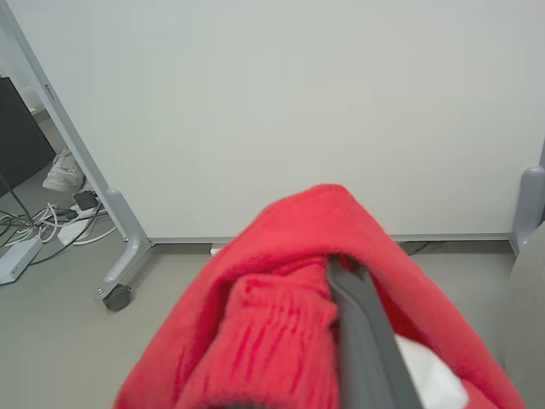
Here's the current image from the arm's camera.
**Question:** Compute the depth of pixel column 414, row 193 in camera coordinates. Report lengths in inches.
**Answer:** about 26.0 in

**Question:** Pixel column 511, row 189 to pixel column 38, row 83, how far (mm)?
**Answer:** about 991 mm

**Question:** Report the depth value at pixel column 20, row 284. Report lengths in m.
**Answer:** about 1.103 m

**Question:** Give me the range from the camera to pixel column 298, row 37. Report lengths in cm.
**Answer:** about 55.9 cm

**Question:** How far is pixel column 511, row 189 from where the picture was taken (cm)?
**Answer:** about 59.1 cm

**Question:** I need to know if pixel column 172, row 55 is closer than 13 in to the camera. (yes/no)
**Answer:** no

